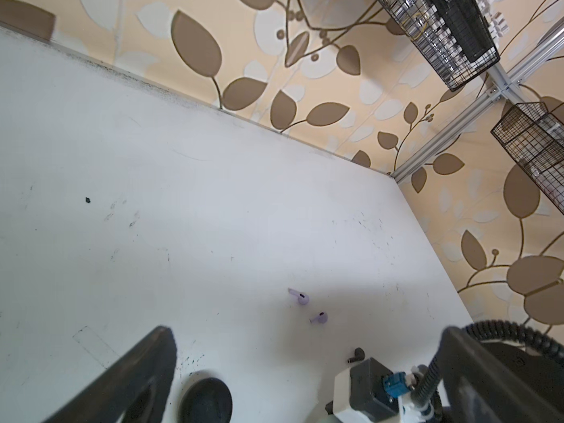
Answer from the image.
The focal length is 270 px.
Question: Please report the left/right offset of the lilac earbud at (299, 295) from the gripper. Tell me briefly.
Answer: 0.4 inches left to line up with the lilac earbud at (299, 295).

Question: how much further does the gripper need to advance to be level with the lilac earbud at (299, 295)
Tell me briefly.
Answer: 9.0 inches from the fingertips.

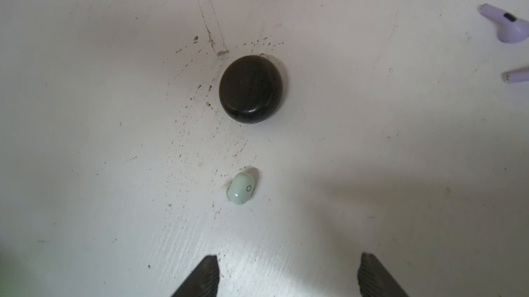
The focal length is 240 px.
Question: Please report the left/right offset of the pale mint earbud at (239, 192) from the gripper. Tell me briefly.
Answer: 1.3 inches left to line up with the pale mint earbud at (239, 192).

Question: how much further does the gripper need to advance to be level with the pale mint earbud at (239, 192)
Tell me briefly.
Answer: 2.7 inches from the fingertips.

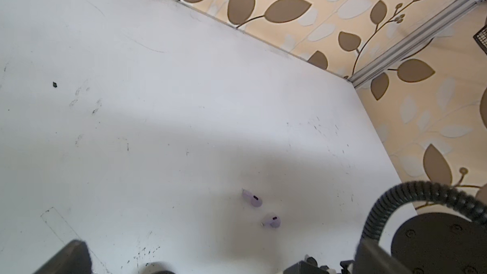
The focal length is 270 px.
Question: Please report the left/right offset of the lilac earbud at (254, 200) from the gripper. Tell me briefly.
Answer: 1.9 inches right to line up with the lilac earbud at (254, 200).

Question: how much further does the gripper need to advance to be level with the lilac earbud at (254, 200)
Tell me briefly.
Answer: 8.9 inches from the fingertips.

